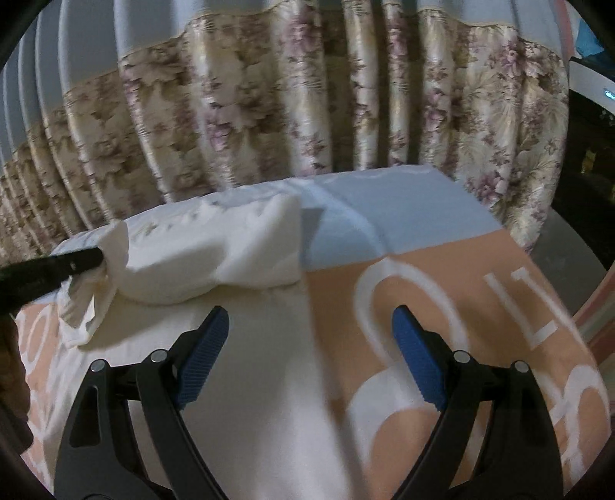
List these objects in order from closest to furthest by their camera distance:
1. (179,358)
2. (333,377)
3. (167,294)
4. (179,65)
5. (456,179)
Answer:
(179,358)
(333,377)
(167,294)
(179,65)
(456,179)

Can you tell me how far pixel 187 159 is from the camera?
1.901ft

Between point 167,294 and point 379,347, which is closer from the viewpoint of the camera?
point 379,347

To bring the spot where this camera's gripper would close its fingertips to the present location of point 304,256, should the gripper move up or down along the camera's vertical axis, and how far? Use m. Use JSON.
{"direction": "up", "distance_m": 0.024}

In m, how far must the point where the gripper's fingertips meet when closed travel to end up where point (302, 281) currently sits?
0.103

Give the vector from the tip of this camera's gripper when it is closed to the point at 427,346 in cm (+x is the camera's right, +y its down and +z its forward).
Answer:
(4.4, 0.1, -5.4)

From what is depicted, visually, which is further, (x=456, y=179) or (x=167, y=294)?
(x=456, y=179)

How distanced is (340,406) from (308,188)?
326 mm

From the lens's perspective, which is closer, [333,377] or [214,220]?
[333,377]

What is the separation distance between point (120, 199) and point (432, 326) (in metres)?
0.797

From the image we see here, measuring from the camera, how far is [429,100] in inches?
17.45

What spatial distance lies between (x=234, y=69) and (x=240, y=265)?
454 millimetres

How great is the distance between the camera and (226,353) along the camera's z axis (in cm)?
18.5

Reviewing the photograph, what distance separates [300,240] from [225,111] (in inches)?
14.32

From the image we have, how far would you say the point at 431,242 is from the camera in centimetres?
27.0

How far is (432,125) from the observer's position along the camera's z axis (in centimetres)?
47.6

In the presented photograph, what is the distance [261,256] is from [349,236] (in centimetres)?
11.4

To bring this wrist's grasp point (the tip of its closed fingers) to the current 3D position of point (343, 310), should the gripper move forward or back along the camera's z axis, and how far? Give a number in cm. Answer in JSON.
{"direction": "forward", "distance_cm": 8.6}

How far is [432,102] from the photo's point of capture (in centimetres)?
43.8

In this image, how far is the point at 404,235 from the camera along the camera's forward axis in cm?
28.5

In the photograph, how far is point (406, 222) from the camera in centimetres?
30.3

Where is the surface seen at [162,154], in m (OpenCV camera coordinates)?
(-0.390, -0.246, 0.518)

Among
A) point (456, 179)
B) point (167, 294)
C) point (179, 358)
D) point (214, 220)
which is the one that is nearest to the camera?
point (179, 358)

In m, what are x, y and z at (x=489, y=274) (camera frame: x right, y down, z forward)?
(0.215, 0.034, 0.218)

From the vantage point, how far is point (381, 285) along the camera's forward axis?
0.231 metres

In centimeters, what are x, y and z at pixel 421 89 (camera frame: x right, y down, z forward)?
(28.5, -39.2, 45.1)

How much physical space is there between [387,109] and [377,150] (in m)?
0.110
